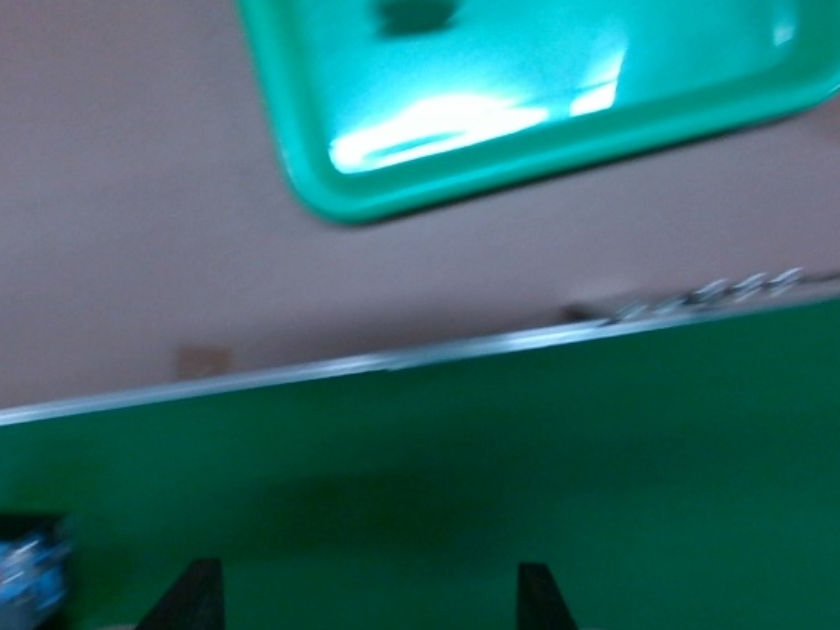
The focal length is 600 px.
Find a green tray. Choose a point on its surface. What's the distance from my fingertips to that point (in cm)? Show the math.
Where the fingertips would meet: at (374, 586), depth ≈ 16.4 cm
Green tray: at (532, 105), depth ≈ 27.1 cm
Forward = object depth - fingertip depth = 27.1 - 16.4 = 10.7 cm
Right of the fingertips ≈ 6.5 cm
Down from the fingertips ≈ -18.1 cm
Distance = √(forward² + right² + down²) = √(10.7² + 6.5² + (-18.1)²) = 22.0 cm
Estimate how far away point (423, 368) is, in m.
0.228
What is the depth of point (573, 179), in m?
0.279
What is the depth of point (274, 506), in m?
0.244
